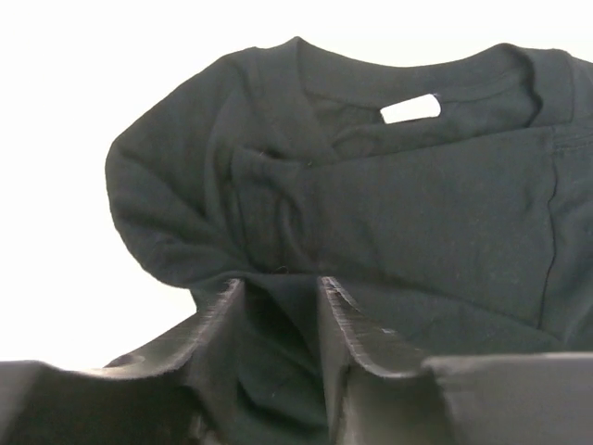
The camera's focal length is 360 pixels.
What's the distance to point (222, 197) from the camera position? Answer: 7.9 inches.
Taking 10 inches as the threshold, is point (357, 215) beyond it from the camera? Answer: No.
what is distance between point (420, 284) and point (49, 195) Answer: 8.2 inches.
